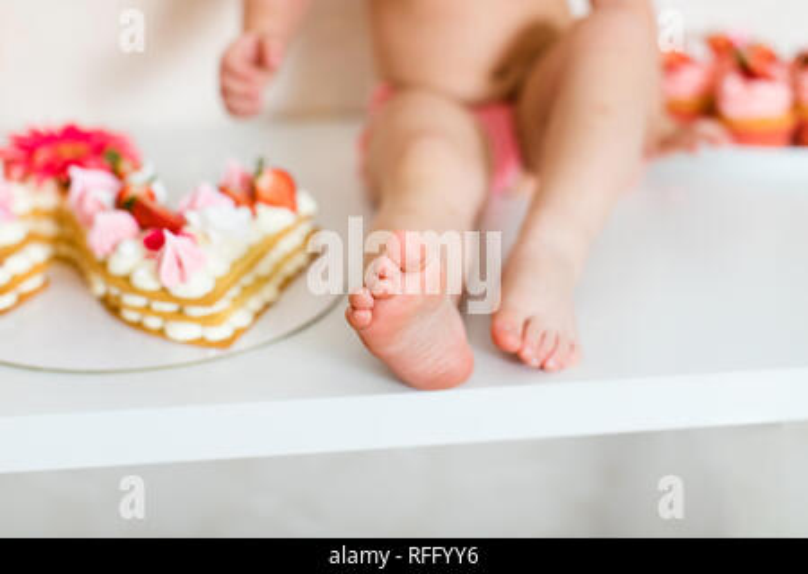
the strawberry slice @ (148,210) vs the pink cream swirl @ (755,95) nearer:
strawberry slice
